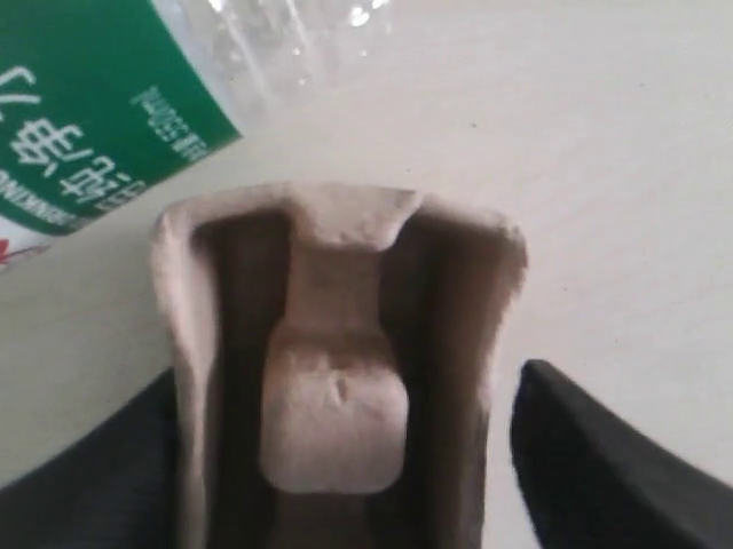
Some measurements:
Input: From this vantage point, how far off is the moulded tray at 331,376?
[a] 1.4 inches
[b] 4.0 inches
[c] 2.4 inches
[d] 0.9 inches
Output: [b] 4.0 inches
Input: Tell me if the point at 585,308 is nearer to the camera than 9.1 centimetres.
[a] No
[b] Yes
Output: [a] No
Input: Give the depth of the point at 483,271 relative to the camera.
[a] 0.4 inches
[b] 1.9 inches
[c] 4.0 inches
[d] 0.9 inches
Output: [c] 4.0 inches
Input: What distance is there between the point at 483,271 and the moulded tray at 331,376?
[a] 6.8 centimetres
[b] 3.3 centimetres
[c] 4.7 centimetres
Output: [b] 3.3 centimetres
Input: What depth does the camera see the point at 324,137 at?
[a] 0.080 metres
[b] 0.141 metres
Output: [b] 0.141 metres
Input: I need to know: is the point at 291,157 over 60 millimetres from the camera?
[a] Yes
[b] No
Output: [a] Yes
